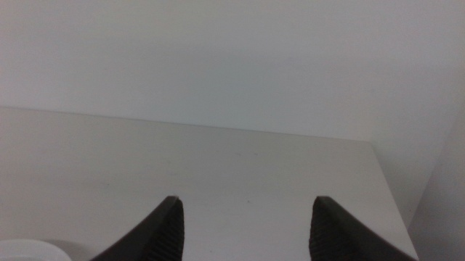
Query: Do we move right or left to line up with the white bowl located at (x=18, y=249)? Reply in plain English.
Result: With the gripper as reference, the white bowl located at (x=18, y=249) sits to the left.
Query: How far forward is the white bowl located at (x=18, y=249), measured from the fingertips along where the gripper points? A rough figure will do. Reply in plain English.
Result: Counting only the direction the gripper points, the white bowl located at (x=18, y=249) is ahead of the jaw tips by 23cm.
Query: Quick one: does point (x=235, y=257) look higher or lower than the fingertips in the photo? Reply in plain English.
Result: Point (x=235, y=257) is lower in the photo.
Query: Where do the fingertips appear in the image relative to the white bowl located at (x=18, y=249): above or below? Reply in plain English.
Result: In the image, the fingertips are above the white bowl located at (x=18, y=249).
